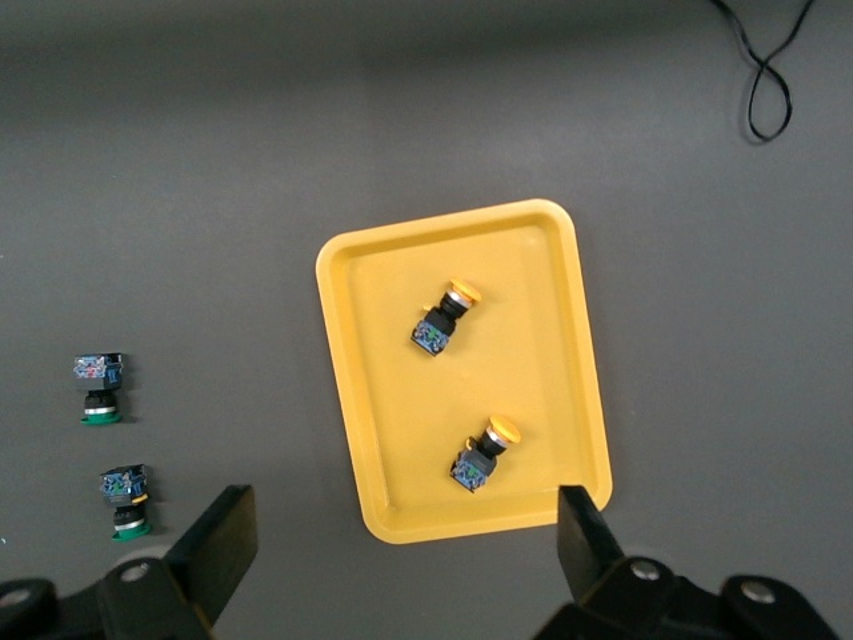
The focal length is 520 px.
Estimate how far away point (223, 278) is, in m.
0.571
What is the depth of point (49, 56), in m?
0.564
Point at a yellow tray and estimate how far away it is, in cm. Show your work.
Pixel: (516, 360)
Endpoints: (439, 216), (492, 531)
Size in pixels = √((492 − 439)² + (531 − 216)²) = 319 px
Physical size ≈ 33.2 cm
Depth = focal length × physical size ÷ size in pixels = 520 × 33.2 ÷ 319 = 54.1 cm
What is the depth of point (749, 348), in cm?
53.4
